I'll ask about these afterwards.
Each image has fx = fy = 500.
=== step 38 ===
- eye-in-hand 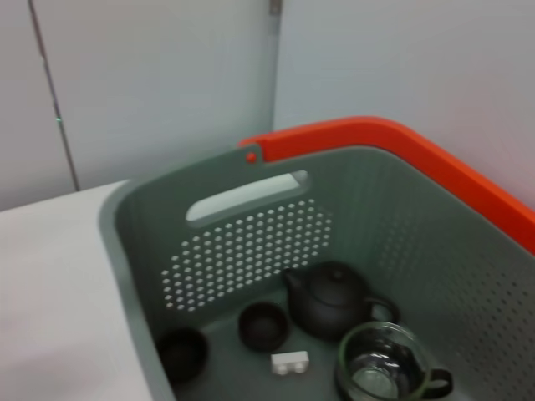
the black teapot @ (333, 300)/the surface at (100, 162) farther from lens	surface at (100, 162)
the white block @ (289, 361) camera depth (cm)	45
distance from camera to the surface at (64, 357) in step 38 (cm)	46
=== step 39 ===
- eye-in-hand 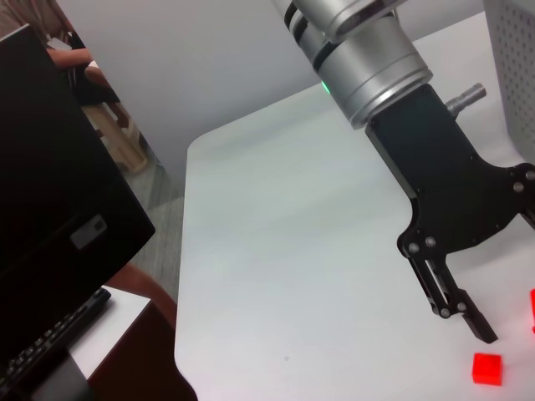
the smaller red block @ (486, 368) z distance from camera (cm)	30
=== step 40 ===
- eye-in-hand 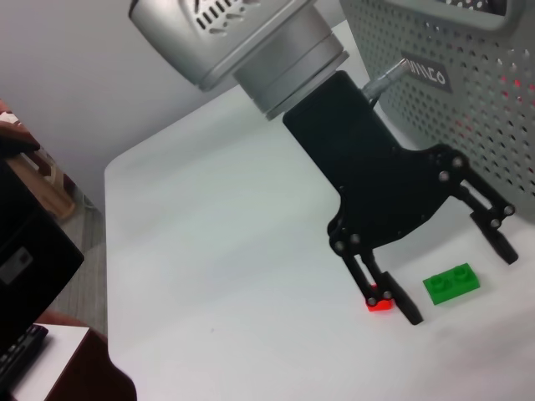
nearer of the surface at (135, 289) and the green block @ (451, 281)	green block @ (451, 281)
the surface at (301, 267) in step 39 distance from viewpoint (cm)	44
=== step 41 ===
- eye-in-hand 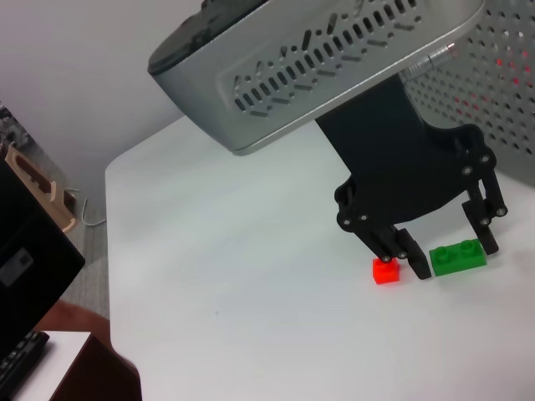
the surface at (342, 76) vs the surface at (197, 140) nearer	surface at (342, 76)
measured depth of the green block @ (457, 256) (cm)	32
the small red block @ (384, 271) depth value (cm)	34
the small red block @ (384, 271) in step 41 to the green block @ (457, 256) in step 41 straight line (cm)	5
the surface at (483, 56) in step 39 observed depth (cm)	58
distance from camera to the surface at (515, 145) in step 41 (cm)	33
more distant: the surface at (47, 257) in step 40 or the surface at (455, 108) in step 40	surface at (47, 257) in step 40
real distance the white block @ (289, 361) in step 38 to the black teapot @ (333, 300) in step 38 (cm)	7
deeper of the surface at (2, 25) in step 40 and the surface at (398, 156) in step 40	surface at (2, 25) in step 40
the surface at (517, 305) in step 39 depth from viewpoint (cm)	33
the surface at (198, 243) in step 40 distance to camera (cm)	50
